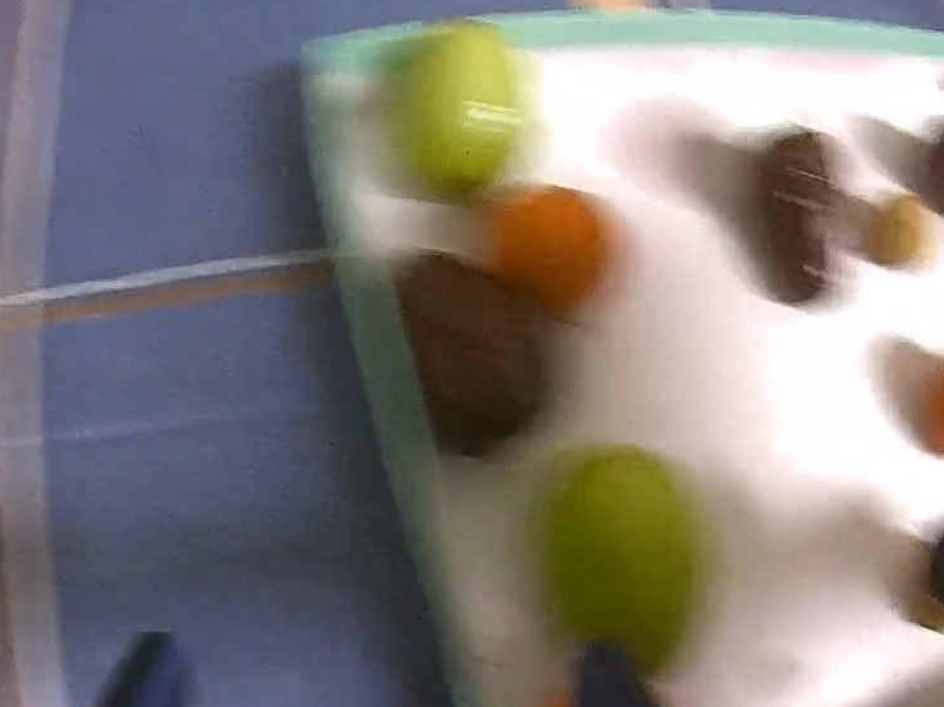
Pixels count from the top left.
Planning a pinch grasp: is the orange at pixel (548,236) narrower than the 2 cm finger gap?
no
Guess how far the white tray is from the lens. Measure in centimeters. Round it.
19 cm
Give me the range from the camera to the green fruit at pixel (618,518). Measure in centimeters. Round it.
14 cm
